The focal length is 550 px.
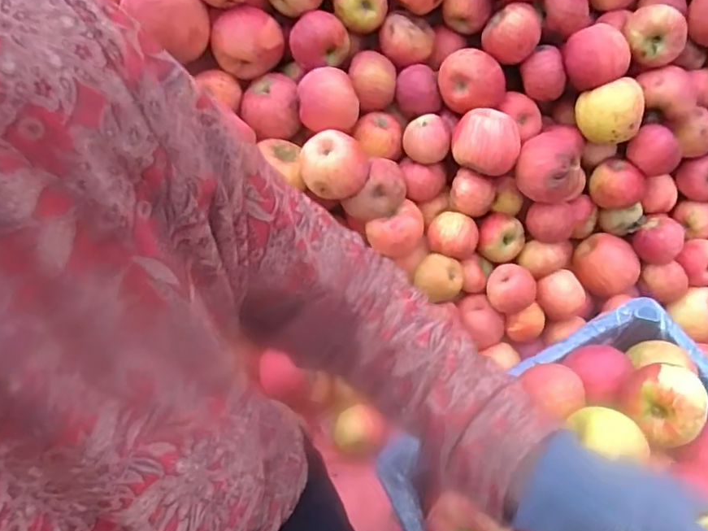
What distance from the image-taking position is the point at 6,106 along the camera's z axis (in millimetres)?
186

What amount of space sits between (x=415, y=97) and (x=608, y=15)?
307 mm

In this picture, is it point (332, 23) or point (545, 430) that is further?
point (332, 23)

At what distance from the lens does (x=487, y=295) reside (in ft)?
2.457

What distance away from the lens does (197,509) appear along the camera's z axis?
0.270 m

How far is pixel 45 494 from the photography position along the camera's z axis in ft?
0.725

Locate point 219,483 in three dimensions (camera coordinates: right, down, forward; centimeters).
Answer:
(-6.2, 10.4, 27.6)

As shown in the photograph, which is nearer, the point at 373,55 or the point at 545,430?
the point at 545,430

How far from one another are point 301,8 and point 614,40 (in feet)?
1.350

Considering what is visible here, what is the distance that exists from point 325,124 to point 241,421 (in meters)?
0.511

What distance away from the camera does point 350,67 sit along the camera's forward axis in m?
0.753

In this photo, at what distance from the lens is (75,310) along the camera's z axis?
212 millimetres

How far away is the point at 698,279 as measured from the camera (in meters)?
0.767

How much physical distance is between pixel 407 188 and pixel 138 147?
23.16 inches

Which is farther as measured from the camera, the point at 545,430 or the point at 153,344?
the point at 545,430

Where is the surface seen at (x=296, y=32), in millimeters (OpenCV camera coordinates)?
(-69, -302, 739)

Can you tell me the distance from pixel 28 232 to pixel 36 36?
0.061m

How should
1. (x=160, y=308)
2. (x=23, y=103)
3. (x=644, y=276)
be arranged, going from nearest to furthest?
(x=23, y=103), (x=160, y=308), (x=644, y=276)

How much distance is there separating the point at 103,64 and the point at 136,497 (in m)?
0.165

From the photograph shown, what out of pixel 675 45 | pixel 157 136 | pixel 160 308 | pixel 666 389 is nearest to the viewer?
pixel 157 136

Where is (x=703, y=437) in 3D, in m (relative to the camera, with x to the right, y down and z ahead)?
(0.318, 0.157, 0.455)

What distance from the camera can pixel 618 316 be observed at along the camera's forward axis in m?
0.556

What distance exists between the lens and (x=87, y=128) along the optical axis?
0.646 feet
